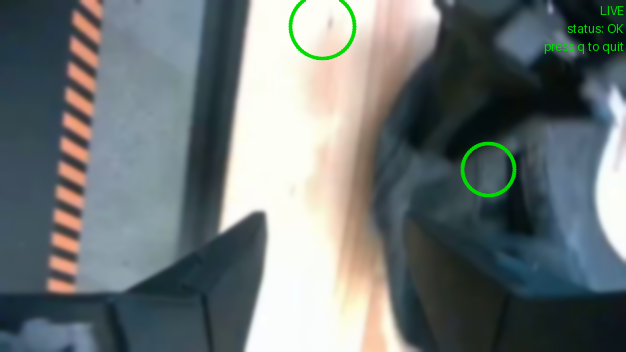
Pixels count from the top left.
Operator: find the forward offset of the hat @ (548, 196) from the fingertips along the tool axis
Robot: The hat @ (548, 196): 9.9 centimeters.
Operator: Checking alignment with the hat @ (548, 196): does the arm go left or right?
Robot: right
